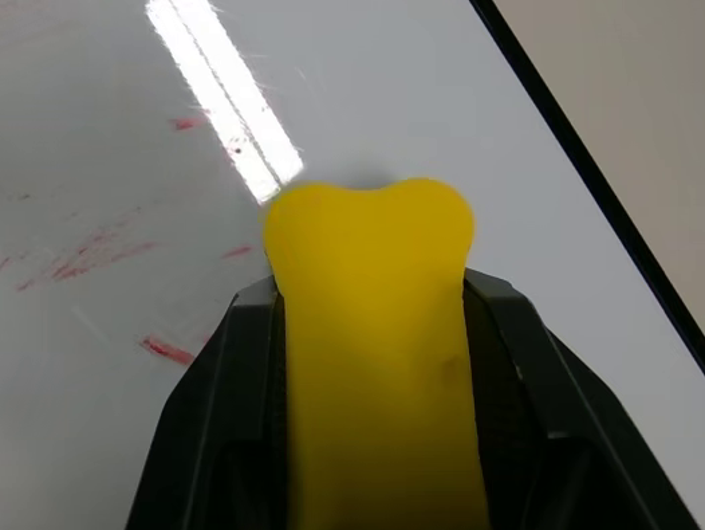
- I'd like the distance from the camera to the yellow eraser at (370, 325). Measure in meters. No need to be exact.
- 0.08 meters or so.
- distance from camera to the spot at (377, 278)? Measure in meters. No need to be exact.
- Approximately 0.08 meters.
- Depth to the spot at (429, 208), please. Measure in meters. No need to be exact.
- 0.09 meters from the camera.
